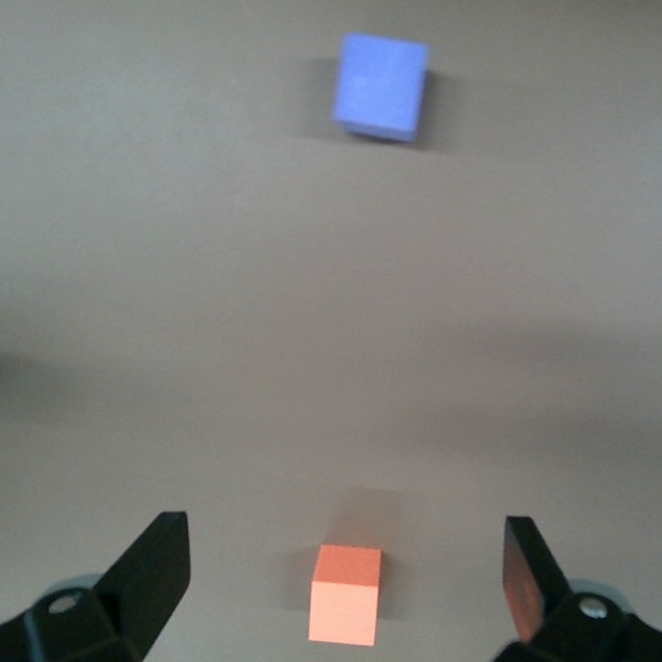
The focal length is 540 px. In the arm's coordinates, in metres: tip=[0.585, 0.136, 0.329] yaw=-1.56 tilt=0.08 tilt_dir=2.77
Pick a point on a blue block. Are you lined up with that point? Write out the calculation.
Blue block: pixel (381, 70)
Going straight down, the gripper lands at: (381, 327)
Gap right in the image ≈ 0.004 m
Gap up in the image ≈ 0.200 m
Image right, in the arm's axes = (cos(yaw), sin(yaw)) = (cos(-1.56), sin(-1.56)) = (0.011, -1.000)
Image up, in the arm's axes = (-sin(yaw), cos(yaw)) = (1.000, 0.011)
Move = gap right × image right + gap up × image up = 0.004 × (0.011, -1.000) + 0.200 × (1.000, 0.011) = (0.200, -0.002) m
Target = tip + move = (0.585, 0.136) + (0.200, -0.002) = (0.785, 0.134) m
Length of the move = √(0.200² + (-0.002)²) = 0.200 m
Lined up (within 0.02 m)? 0.200 ≥ 0.02, so no
